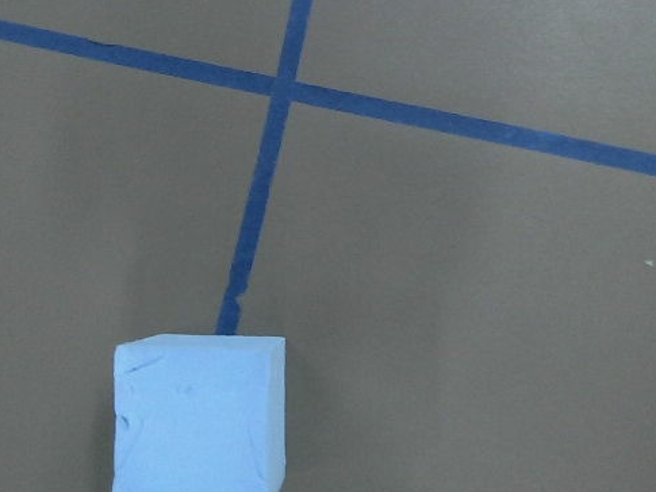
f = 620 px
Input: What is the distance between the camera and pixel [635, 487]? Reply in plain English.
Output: From the look of it, pixel [635, 487] is 283 mm from the camera.
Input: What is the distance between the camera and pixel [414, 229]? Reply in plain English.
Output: From the look of it, pixel [414, 229] is 291 mm from the camera.
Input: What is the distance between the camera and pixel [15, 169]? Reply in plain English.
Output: From the look of it, pixel [15, 169] is 297 mm from the camera.
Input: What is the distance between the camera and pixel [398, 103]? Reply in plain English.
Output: From the look of it, pixel [398, 103] is 295 mm from the camera.
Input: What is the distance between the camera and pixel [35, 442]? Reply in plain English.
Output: From the look of it, pixel [35, 442] is 290 mm from the camera.
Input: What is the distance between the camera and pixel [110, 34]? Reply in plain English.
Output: From the look of it, pixel [110, 34] is 299 mm from the camera.
